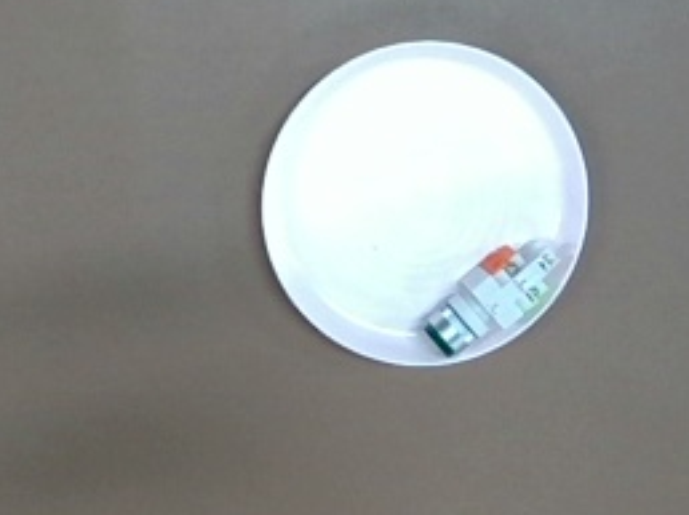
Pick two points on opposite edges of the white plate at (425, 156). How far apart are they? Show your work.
Actual size ≈ 18.5 cm
Edge pixels: (263, 204), (586, 204)
Size in the image = 586 - 263 = 323 px
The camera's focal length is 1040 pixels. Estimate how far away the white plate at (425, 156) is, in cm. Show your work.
Distance from the camera = focal length * actual size / size in the image = 1040 * 18.5 / 323 = 59.6 cm
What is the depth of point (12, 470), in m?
0.629
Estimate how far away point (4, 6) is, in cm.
58.8
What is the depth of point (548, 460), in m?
0.625
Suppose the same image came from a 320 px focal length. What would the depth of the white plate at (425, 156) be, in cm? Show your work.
Distance from the camera = focal length * actual size / size in the image = 320 * 18.5 / 323 = 18.3 cm
